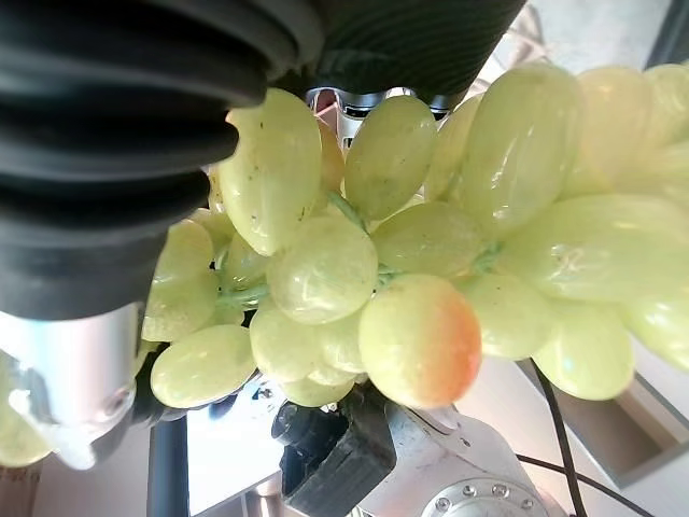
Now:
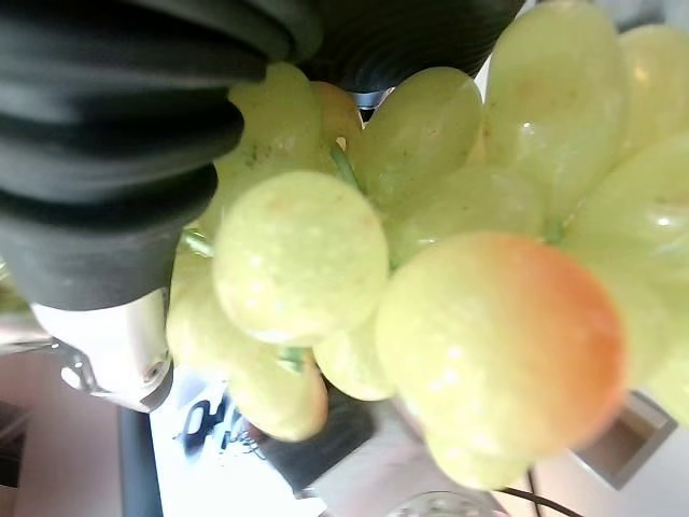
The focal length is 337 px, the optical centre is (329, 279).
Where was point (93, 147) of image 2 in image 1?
on the gripper
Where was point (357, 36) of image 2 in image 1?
on the gripper
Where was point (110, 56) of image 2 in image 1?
on the gripper
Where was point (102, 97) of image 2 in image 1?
on the gripper
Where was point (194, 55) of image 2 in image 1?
on the gripper
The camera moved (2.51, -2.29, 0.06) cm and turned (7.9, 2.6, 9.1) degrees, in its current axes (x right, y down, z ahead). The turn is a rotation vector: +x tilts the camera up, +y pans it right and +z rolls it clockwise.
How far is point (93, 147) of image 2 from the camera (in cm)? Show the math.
Match in image 1: it moves with the camera, so can't triangulate
Depth ~ 4.6 cm
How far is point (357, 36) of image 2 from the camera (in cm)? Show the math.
Match in image 1: it moves with the camera, so can't triangulate
Depth ~ 7.3 cm
